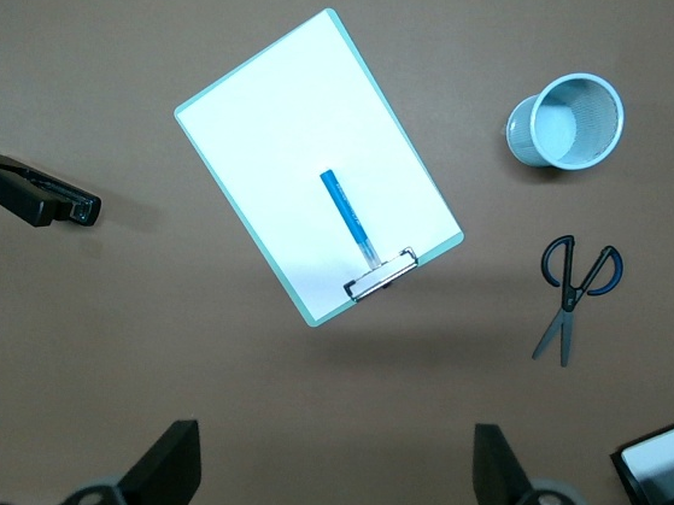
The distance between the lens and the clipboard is 22 inches.
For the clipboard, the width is 9 inches.
